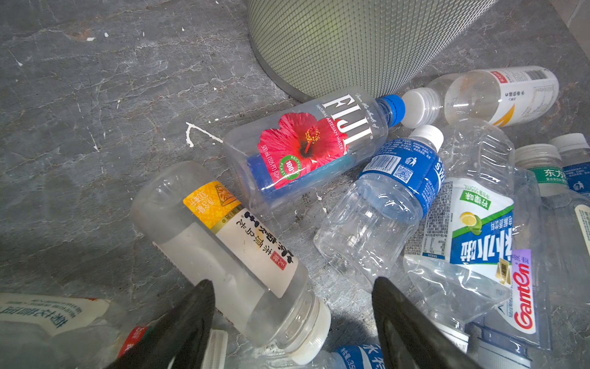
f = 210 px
Operator: Does the Fiji bottle at 303,150 need to move down or up in the image so that it reaches the yellow-labelled bottle at 223,236?
[A] up
[B] down
Robot: B
Operator: Which side of the frame should the yellow-labelled bottle at 223,236 be slid toward to align with the gripper?
[A] right
[B] left
Robot: A
